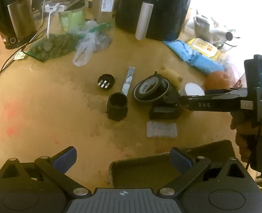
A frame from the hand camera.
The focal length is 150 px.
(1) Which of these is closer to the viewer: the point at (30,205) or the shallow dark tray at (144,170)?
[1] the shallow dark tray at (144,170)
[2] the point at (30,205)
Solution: 2
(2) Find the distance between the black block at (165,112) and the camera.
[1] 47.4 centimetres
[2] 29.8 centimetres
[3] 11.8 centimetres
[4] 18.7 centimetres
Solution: 2
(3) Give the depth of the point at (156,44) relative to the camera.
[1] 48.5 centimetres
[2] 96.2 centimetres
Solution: 1
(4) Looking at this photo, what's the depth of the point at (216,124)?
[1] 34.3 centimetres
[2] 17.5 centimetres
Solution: 1
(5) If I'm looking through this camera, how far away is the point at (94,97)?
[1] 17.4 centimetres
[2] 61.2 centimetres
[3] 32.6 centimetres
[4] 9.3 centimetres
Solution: 3
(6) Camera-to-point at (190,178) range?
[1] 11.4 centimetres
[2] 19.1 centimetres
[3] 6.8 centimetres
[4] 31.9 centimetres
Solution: 3
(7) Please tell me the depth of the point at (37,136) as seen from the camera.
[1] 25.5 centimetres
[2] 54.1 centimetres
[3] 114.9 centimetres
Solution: 1
